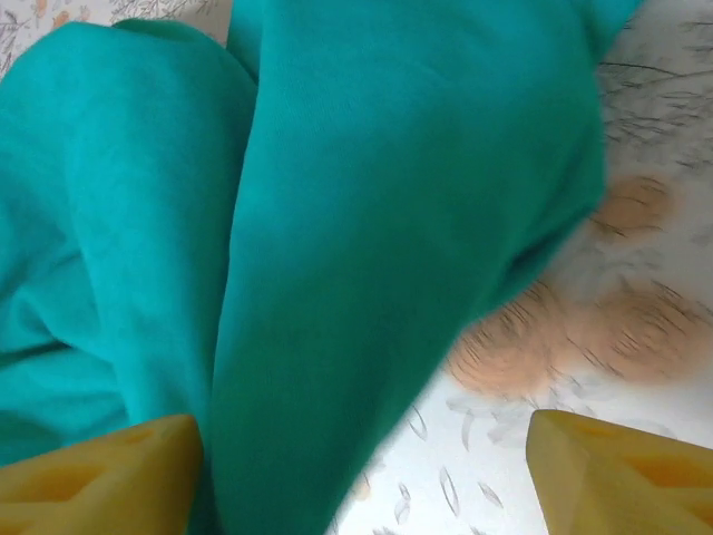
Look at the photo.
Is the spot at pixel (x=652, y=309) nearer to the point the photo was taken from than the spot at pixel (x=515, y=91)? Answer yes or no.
no
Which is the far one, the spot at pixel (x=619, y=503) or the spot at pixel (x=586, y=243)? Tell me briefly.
The spot at pixel (x=586, y=243) lies farther out.
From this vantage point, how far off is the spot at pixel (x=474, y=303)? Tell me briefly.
Somewhere near 10.0cm.
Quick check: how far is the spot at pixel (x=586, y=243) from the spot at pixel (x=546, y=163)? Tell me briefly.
It's about 4.7cm.
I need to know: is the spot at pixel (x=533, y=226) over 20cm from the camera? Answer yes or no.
no
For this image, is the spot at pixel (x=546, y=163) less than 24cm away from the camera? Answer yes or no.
yes
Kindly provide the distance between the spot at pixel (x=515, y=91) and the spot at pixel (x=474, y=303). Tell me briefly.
My estimate is 5.2cm.
